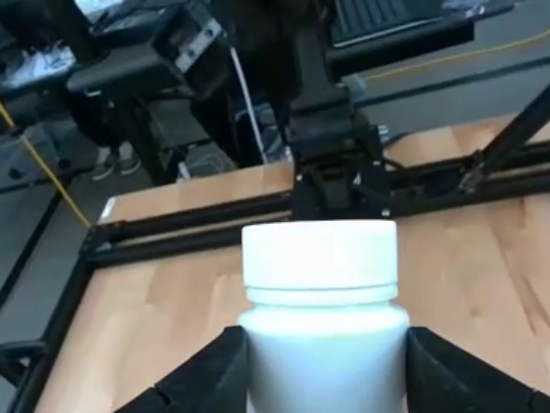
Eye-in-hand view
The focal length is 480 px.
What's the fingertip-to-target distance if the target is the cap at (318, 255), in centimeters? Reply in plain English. The straight-line distance between the gripper tips and the cap at (318, 255) is 2.3 cm.
